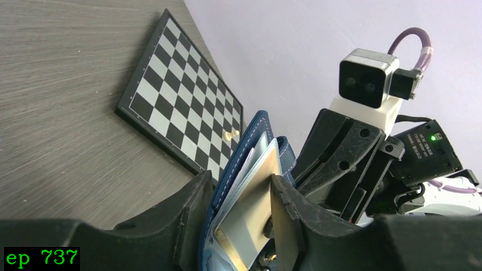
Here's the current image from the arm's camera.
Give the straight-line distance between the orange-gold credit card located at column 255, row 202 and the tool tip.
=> ~17 mm
